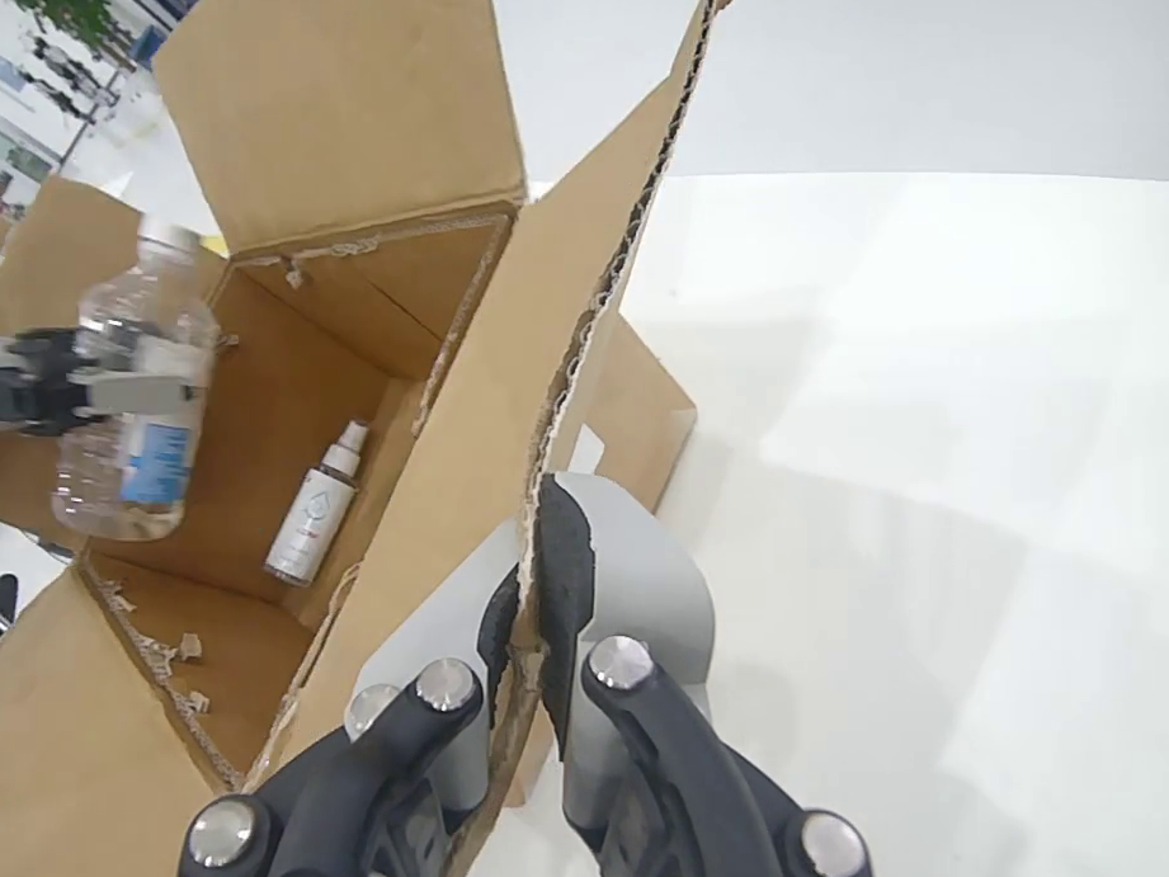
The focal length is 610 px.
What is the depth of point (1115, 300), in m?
0.22
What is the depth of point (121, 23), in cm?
462.5
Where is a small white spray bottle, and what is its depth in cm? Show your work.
Location: (316, 507)
Edges: (283, 581), (361, 424)
Size in pixels = sqrt((361 - 283)^2 + (581 - 424)^2) = 175 px
Actual size ≈ 12.8 cm
Depth = focal length * actual size / size in pixels = 610 * 12.8 / 175 = 44.6 cm
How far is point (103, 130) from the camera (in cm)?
521.9
